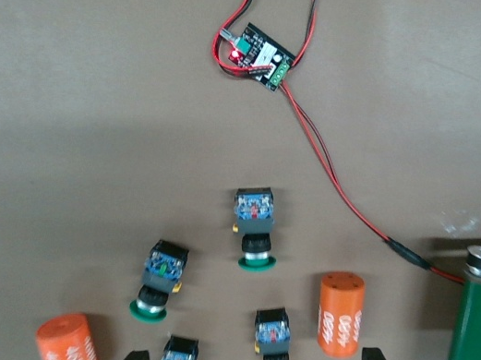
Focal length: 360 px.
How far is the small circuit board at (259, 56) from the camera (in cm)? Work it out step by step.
Actual span ≈ 4.8 cm
Endpoints: (238, 40), (285, 75)
Apparent span = √((285 - 238)² + (75 - 40)²) = 59 px
Distance = focal length × actual span / apparent span = 360 × 4.8 / 59 = 29.3 cm
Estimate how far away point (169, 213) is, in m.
0.360
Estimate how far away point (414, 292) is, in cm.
40.2
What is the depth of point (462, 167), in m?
0.357
